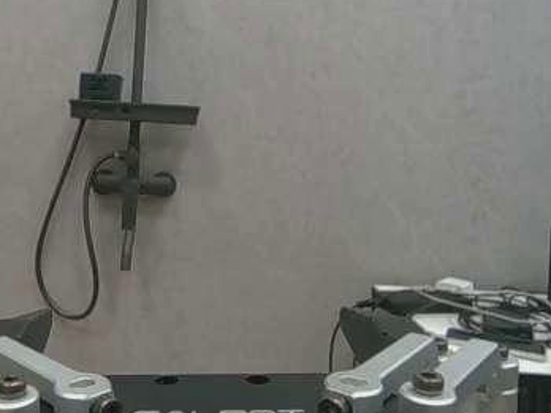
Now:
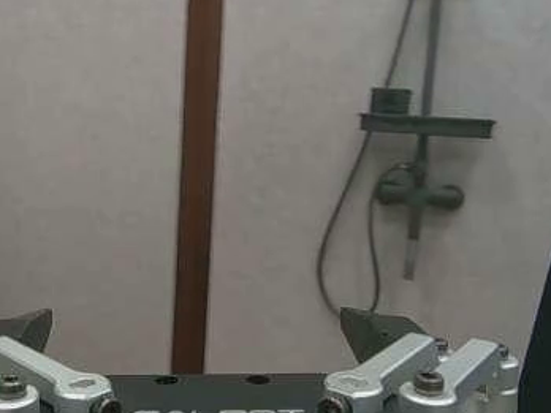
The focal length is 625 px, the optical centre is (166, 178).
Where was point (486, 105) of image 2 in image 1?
[192, 92]
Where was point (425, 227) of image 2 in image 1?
[140, 216]
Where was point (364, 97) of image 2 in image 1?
[75, 82]
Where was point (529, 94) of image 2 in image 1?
[230, 82]
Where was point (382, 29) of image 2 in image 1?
[92, 11]
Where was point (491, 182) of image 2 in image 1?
[200, 168]
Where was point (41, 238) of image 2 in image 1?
out of view
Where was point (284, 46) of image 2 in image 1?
out of view
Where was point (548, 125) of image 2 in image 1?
[247, 112]
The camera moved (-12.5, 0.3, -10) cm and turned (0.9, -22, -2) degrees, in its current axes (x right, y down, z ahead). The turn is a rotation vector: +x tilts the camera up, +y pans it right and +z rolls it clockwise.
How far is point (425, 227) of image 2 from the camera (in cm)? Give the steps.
Match in image 1: (140, 216)
Lens distortion: small
Without the rotation = (140, 216) rotated by (-0.9, 22, 2) degrees = (387, 232)
Disparity in x = 387 - 425 = -38 px
Pixels from centre = 387 - 166 = 221 px
Depth = (focal length * move right - pixels from centre * move ahead) / disparity = (625 * (-12.5) - 221 * (-10)) / (-38) = (-7812.5 - (-2210)) / (-38) = -5602.5 / (-38) = 147.4 cm
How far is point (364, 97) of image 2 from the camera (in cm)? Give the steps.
Match in image 1: (75, 82)
Lens distortion: small
Without the rotation = (75, 82) rotated by (-0.9, 22, 2) degrees = (322, 91)
Disparity in x = 322 - 364 = -42 px
Pixels from centre = 322 - 166 = 156 px
Depth = (focal length * move right - pixels from centre * move ahead) / disparity = (625 * (-12.5) - 156 * (-10)) / (-42) = (-7812.5 - (-1560)) / (-42) = -6252.5 / (-42) = 148.9 cm
